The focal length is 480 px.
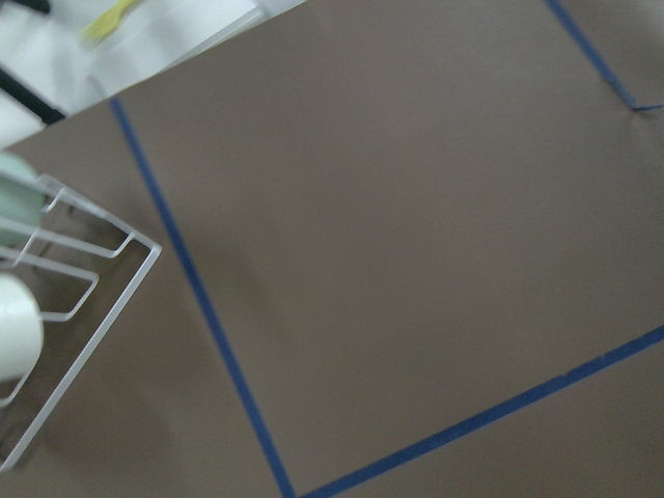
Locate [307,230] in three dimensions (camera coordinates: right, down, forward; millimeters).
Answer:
(-21, -18, 409)

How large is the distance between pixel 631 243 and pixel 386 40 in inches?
10.64

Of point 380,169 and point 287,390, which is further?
point 380,169

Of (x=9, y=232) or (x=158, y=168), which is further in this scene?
(x=158, y=168)

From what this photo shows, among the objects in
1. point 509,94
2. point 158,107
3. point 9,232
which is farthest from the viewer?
point 158,107

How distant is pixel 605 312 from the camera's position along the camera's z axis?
0.375 metres

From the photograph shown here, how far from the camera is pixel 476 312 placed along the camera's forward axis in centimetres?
38.1

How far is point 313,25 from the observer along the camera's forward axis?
1.472ft

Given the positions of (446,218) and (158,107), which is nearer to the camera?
(446,218)

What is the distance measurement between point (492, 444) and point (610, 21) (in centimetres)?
37.5

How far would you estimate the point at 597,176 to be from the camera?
0.398 m

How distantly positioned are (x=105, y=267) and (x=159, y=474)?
0.177 metres

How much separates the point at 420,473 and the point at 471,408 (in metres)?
0.062

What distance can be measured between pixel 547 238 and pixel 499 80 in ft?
0.476

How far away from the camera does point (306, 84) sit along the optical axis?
437mm

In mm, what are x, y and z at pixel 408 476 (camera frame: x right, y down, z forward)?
(57, 170, 365)

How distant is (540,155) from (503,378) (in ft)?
0.612

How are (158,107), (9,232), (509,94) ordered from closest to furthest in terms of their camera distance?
(9,232), (509,94), (158,107)

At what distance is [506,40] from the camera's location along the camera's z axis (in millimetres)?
428

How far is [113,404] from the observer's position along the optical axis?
0.391 m

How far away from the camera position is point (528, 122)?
412 millimetres

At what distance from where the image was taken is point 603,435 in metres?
0.357

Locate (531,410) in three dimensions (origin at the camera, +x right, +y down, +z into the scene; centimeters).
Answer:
(15.1, 12.0, 36.5)
